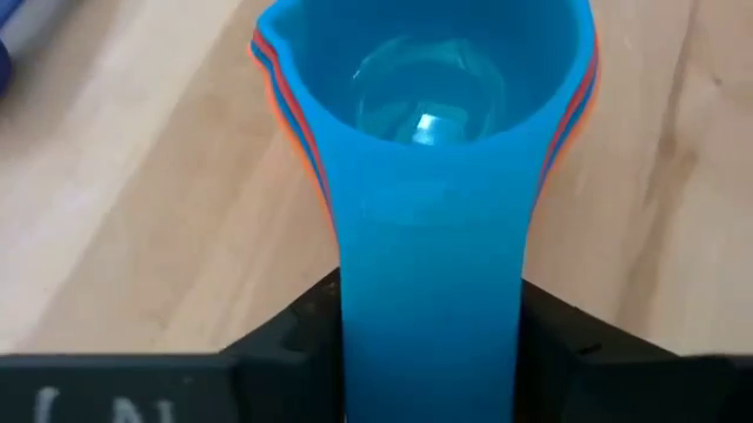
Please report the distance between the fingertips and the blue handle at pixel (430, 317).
Approximately 3.5 centimetres.
